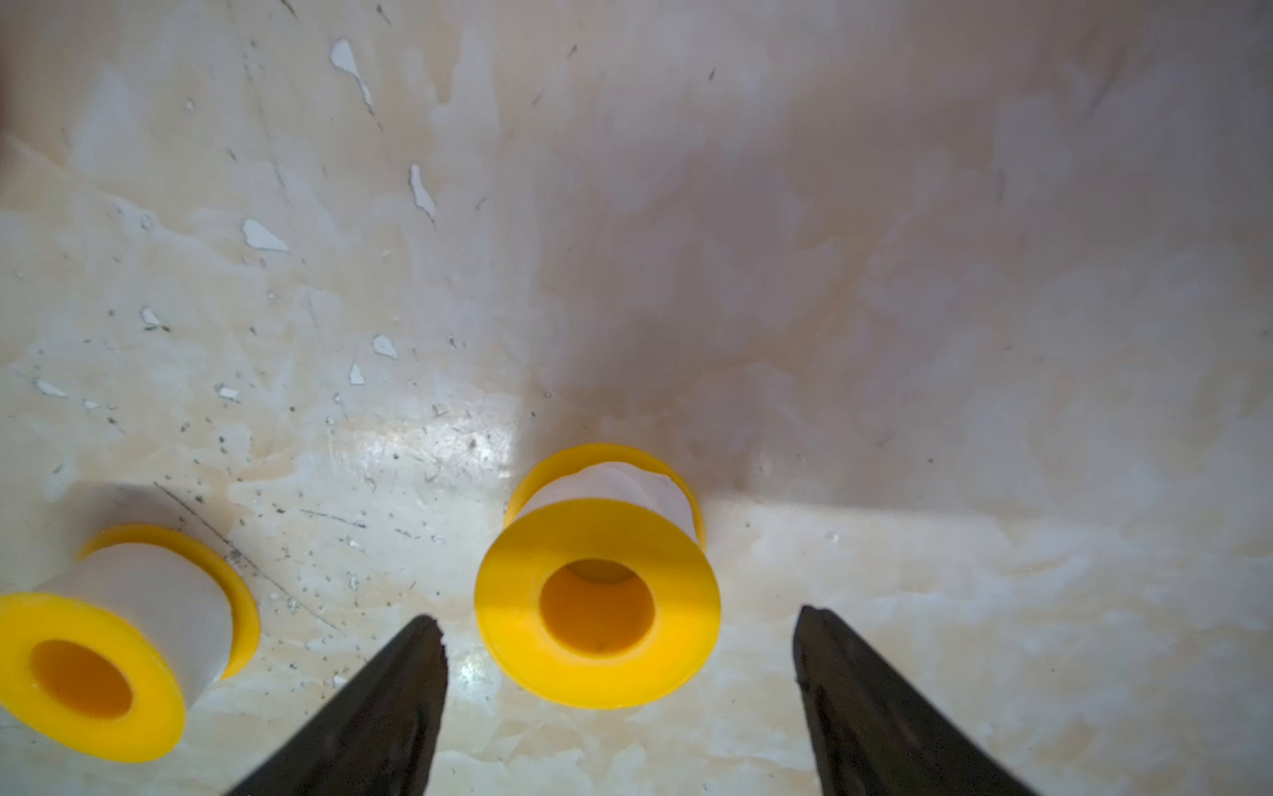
The yellow roll at <599, 595> lies at roughly 0.119 metres from the camera.
In reality, the yellow roll at <599, 595> is 0.055 metres wide.
